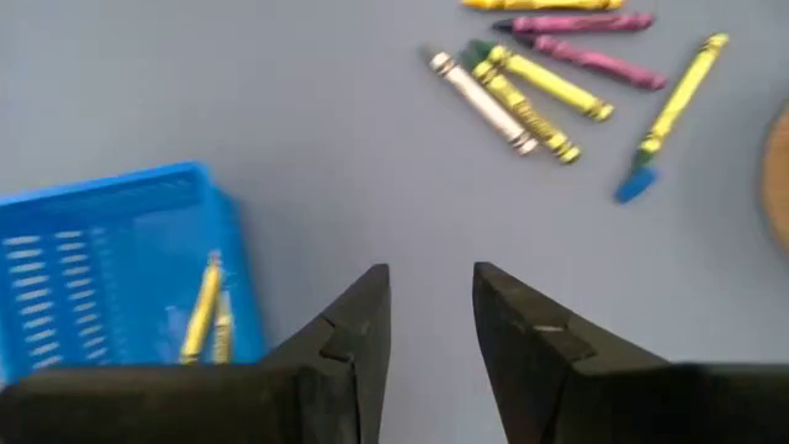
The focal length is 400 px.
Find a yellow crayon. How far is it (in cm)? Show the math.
Pixel: (515, 63)
Endpoints: (473, 40), (608, 115)
Size in the image = √((608 − 473)² + (115 − 40)²) = 154 px
Real size ≈ 9.0 cm
Distance from the camera = focal length × real size / size in the image = 400 × 9.0 / 154 = 23.4 cm
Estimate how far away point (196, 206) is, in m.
0.238
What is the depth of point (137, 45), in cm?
23.6
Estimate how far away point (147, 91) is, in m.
0.237
